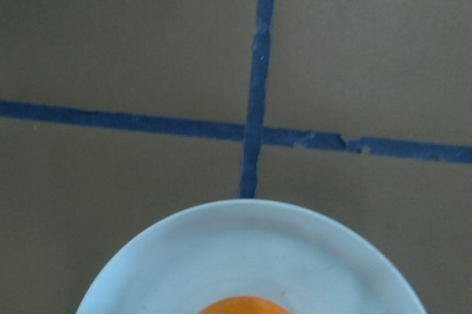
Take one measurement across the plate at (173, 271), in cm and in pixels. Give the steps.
Real size ~ 16.0 cm
Opposite edges: (88, 289), (411, 289)
Apparent size = 411 - 88 = 323 px
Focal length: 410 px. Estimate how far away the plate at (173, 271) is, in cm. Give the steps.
Depth = focal length * real size / apparent size = 410 * 16.0 / 323 = 20.3 cm
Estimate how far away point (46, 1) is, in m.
0.248
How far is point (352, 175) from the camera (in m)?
0.223
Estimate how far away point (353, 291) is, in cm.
21.1
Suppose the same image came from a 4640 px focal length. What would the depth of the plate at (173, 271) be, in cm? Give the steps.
Depth = focal length * real size / apparent size = 4640 * 16.0 / 323 = 229.8 cm
